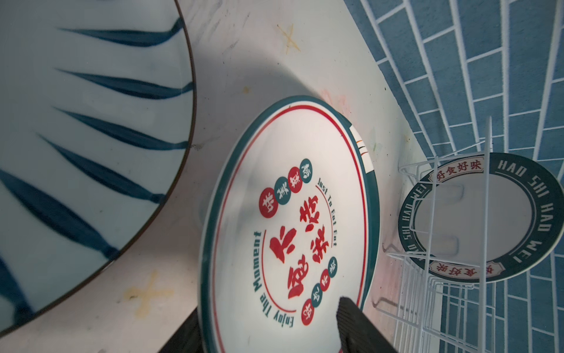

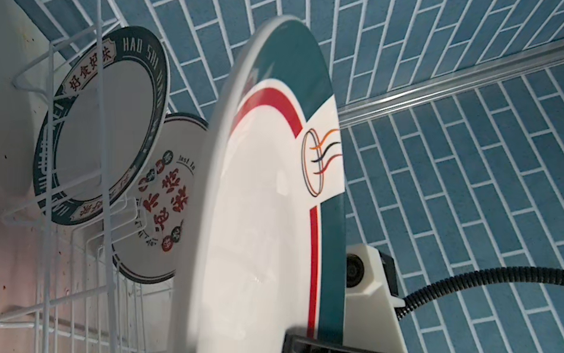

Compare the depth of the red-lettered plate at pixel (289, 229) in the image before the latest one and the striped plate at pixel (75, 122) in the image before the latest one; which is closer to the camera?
striped plate

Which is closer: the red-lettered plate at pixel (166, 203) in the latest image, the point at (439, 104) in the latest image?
red-lettered plate at pixel (166, 203) in the latest image

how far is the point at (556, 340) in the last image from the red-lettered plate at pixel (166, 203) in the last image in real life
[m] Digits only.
0.694

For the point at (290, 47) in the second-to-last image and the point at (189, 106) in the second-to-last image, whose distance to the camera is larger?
point at (290, 47) in the second-to-last image

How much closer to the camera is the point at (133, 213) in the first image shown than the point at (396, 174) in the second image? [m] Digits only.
0.786

